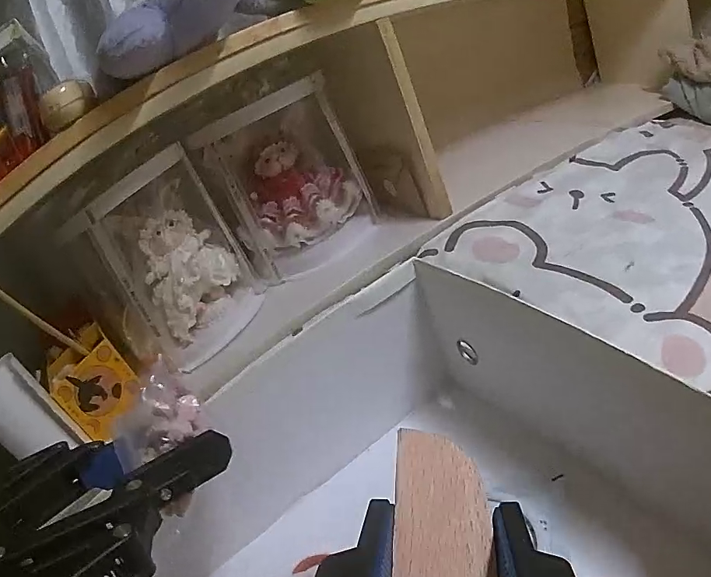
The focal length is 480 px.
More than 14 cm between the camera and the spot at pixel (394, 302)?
yes
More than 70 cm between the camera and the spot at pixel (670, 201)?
no
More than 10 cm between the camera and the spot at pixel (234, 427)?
yes
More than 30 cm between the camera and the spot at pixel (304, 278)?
yes
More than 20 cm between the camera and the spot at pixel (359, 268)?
yes
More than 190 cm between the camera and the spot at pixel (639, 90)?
no
